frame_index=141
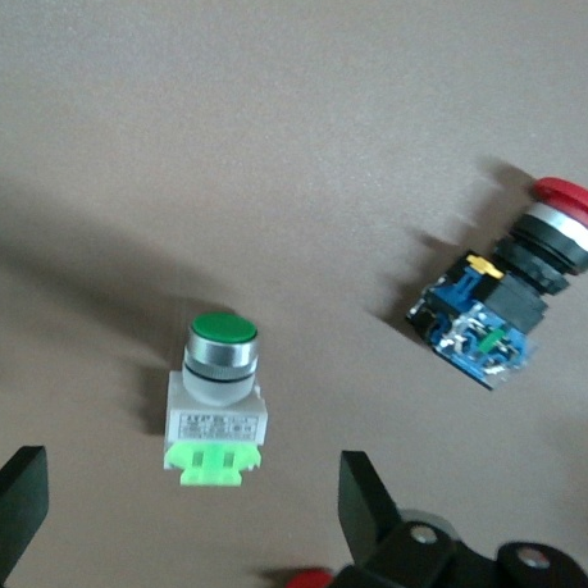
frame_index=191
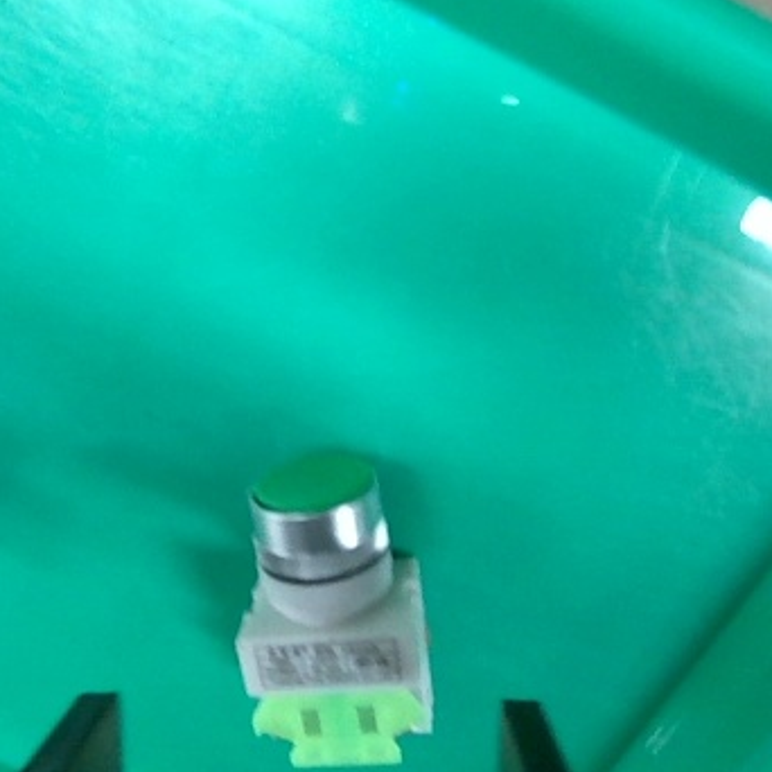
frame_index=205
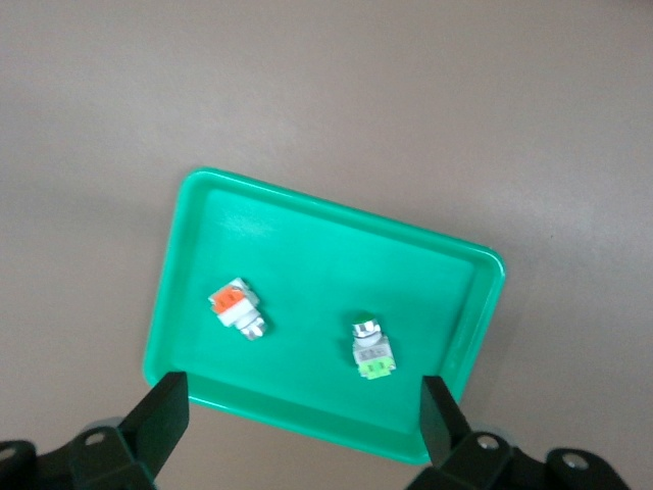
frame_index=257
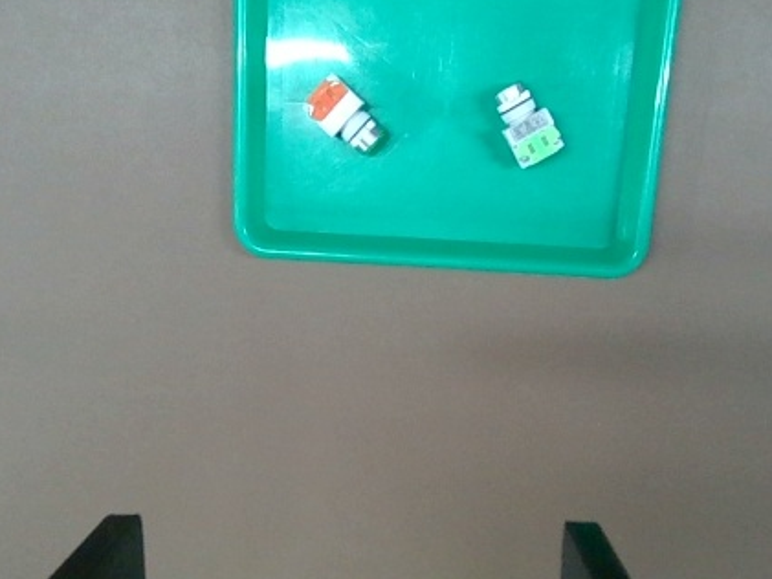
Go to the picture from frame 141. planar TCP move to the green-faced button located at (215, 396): Right: 1 cm, up: 2 cm.
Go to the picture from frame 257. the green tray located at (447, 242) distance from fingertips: 45 cm.
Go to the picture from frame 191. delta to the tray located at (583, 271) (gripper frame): Right: 5 cm, up: 9 cm, forward: 2 cm.
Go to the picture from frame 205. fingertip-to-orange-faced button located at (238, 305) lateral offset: Left: 8 cm.
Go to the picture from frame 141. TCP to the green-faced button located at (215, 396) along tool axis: 2 cm.
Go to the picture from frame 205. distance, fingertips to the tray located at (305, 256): 27 cm.
